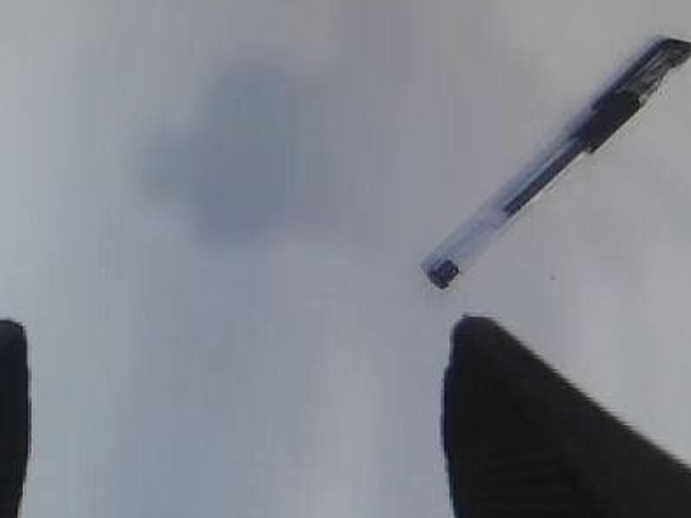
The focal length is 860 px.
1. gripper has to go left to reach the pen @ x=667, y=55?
No
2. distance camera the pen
Looks like 35.5 centimeters.
